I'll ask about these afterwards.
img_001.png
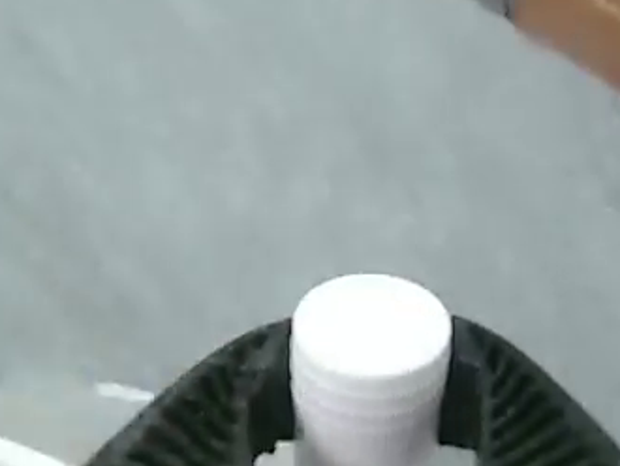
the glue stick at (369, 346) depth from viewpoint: 11.8 cm
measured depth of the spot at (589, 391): 37.8 cm
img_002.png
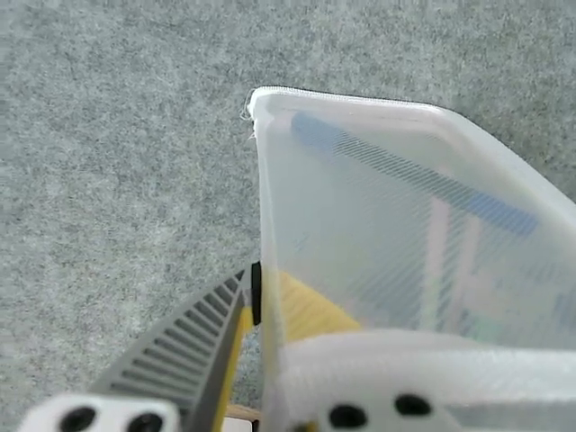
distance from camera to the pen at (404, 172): 20.2 cm
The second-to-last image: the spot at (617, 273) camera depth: 40.8 cm
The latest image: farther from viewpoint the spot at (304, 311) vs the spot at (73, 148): the spot at (73, 148)
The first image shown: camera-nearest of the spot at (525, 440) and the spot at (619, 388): the spot at (525, 440)
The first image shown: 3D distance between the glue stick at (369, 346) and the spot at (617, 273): 32.3 cm
